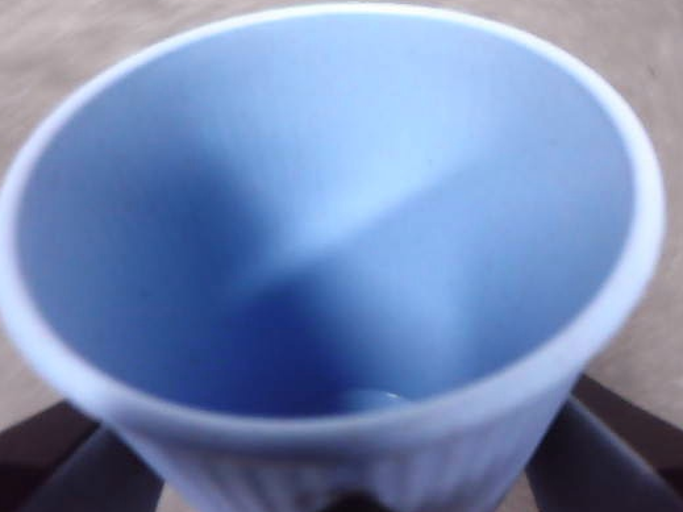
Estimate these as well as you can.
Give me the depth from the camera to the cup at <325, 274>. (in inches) 5.3 in
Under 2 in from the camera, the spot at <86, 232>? no
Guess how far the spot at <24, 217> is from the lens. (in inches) 2.9 in
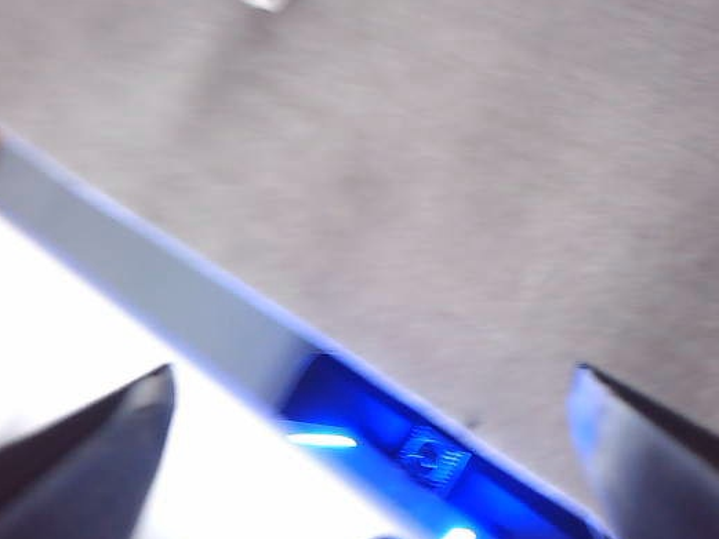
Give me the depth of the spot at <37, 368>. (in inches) 15.2 in
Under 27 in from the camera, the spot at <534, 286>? yes
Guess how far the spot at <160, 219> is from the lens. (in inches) 14.7 in
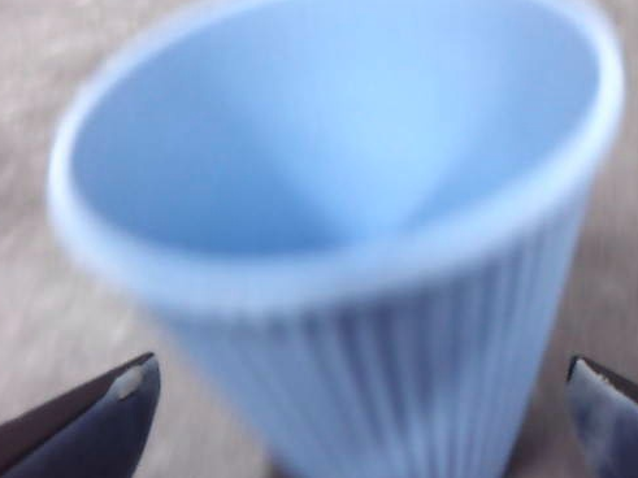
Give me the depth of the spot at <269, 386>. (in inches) 3.2 in
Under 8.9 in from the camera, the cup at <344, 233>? yes
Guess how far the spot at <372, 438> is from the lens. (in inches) 3.6 in
